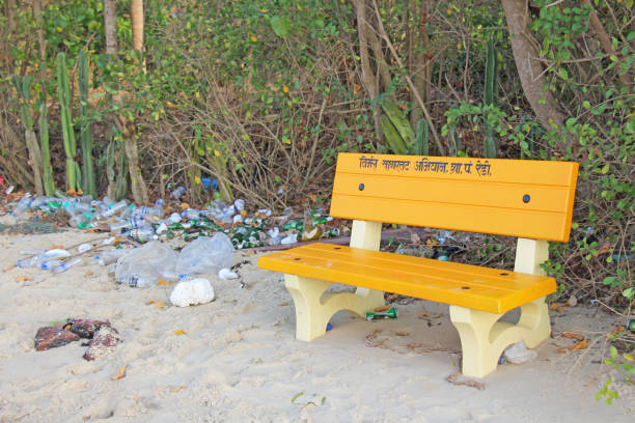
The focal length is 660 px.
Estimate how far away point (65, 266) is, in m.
4.861
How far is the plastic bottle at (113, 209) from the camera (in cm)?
680.1
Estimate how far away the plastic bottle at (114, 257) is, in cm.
500.4
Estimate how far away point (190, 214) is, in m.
6.363
